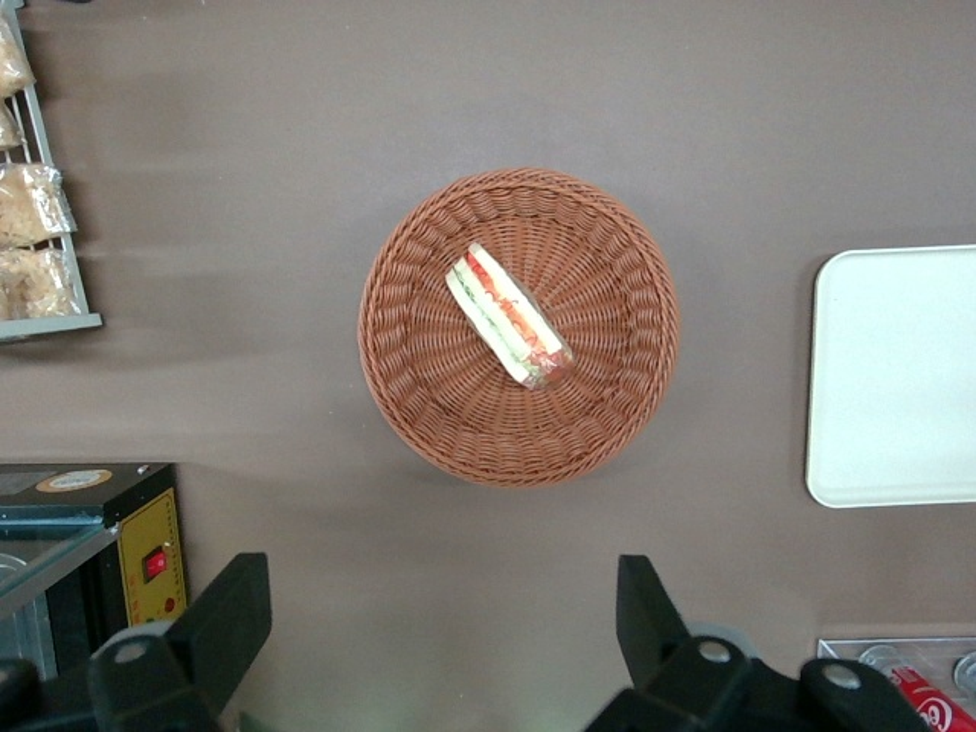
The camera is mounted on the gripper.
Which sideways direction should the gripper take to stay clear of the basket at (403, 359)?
Right
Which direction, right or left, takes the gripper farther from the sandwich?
Left
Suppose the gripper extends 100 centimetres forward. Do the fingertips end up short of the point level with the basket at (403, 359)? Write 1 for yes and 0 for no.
0
